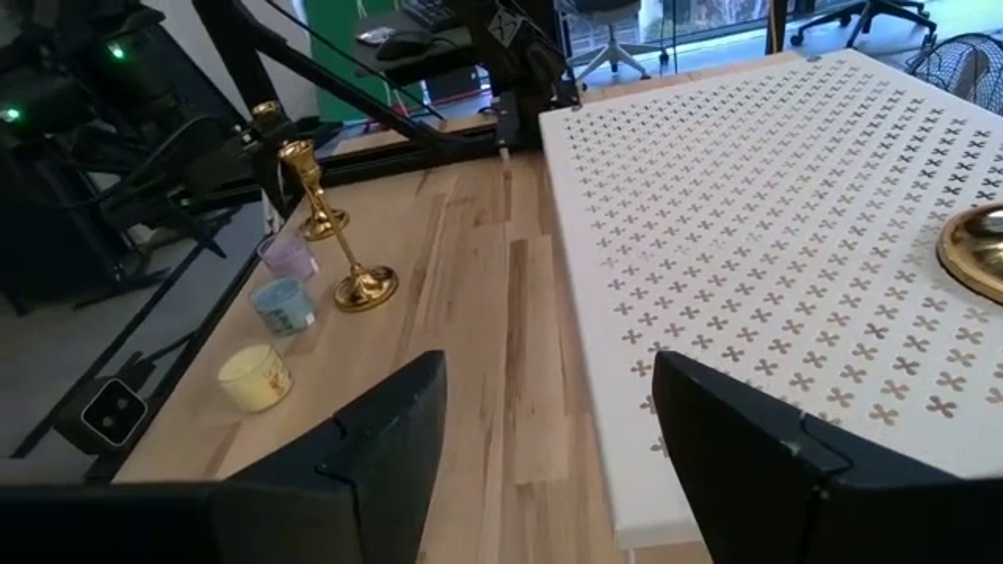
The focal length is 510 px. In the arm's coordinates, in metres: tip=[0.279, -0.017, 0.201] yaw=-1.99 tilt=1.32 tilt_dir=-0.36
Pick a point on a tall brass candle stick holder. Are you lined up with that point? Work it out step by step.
Tall brass candle stick holder: at (298, 151)
Spot straight below the gripper: (593, 516)
Gap right in the image ≈ -0.208 m
Gap up in the image ≈ 0.340 m
Image right, in the arm's axes = (cos(yaw), sin(yaw)) = (cos(-1.99), sin(-1.99)) = (-0.407, -0.913)
Image up, in the arm's axes = (-sin(yaw), cos(yaw)) = (0.913, -0.407)
Move = gap right × image right + gap up × image up = -0.208 × (-0.407, -0.913) + 0.340 × (0.913, -0.407) = (0.395, 0.052) m
Target = tip + move = (0.279, -0.017) + (0.395, 0.052) = (0.674, 0.035) m
Distance to move = √(0.395² + 0.052²) = 0.398 m
Lined up (within 0.02 m)? 0.398 ≥ 0.02, so no
